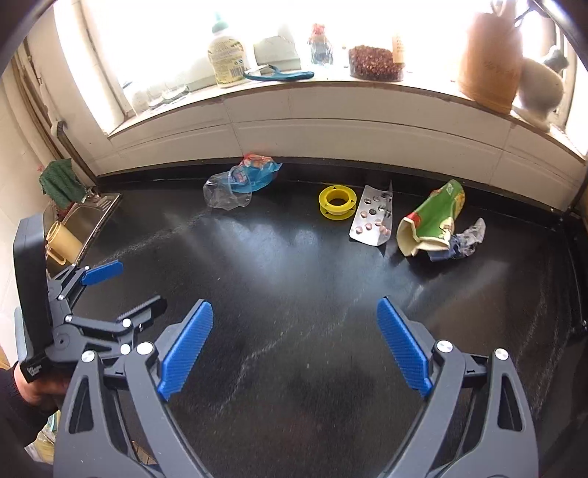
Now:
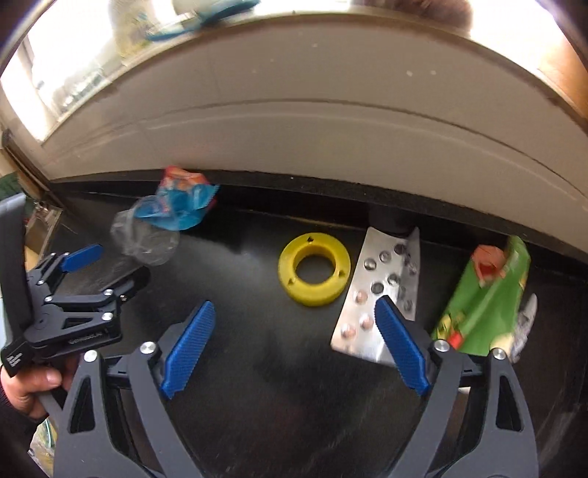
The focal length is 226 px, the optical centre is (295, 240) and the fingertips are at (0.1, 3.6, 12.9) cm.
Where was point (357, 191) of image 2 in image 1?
[360, 165]
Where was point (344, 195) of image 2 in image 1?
[352, 166]
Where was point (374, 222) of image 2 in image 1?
[369, 182]
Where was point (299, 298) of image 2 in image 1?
[330, 213]
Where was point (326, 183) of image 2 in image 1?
[342, 161]
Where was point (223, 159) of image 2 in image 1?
[285, 149]
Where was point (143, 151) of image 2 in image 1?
[227, 143]
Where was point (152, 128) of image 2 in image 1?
[242, 128]
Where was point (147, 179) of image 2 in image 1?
[225, 162]
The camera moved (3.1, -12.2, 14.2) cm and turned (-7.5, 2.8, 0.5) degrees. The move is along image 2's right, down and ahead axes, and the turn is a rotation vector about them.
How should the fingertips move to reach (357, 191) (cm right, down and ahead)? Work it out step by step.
Match in image 1: (360, 165)
Lens distortion: too large to triangulate
Depth ≈ 17.2 cm
Right of the camera ≈ 4.9 cm
Down from the camera ≈ -3.9 cm
From the fingertips = (right, down, depth) - fingertips = (4.9, -3.9, 17.2) - (0.1, 3.6, 12.9) = (4.8, -7.5, 4.3) cm
If I closed now, would that point be between the fingertips? no
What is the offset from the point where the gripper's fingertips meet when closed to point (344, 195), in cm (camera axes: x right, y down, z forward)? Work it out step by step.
Match in image 1: (352, 166)
Lens distortion: too large to triangulate
Depth ≈ 17.3 cm
Right of the camera ≈ 3.9 cm
Down from the camera ≈ -3.6 cm
From the fingertips = (right, down, depth) - fingertips = (3.9, -3.6, 17.3) - (0.1, 3.6, 12.9) = (3.8, -7.2, 4.4) cm
If I closed now, would that point be between the fingertips? no
